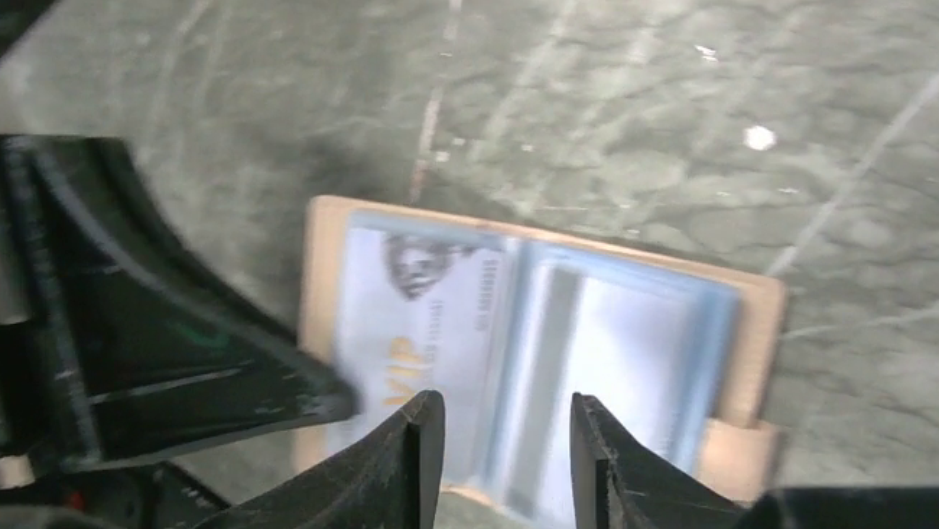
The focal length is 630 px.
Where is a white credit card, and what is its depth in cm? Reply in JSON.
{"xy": [422, 285], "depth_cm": 21.2}
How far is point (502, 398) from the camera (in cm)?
21.5
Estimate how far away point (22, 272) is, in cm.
17.0
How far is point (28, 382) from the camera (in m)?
0.180
